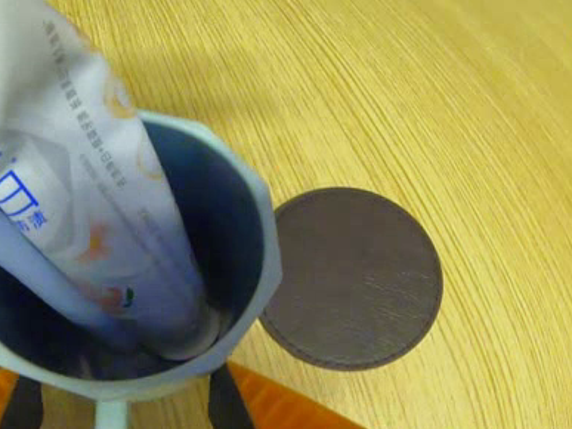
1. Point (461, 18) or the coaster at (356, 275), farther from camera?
Point (461, 18).
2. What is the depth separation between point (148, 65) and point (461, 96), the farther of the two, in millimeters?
Roughly 54 mm.
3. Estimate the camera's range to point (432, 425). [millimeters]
Roughly 244 mm.
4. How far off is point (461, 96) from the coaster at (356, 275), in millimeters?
Roughly 198 mm.
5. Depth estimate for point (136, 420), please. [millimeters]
Roughly 212 mm.
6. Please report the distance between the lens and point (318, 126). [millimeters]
Roughly 314 mm.
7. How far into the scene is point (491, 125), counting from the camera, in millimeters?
Roughly 355 mm.
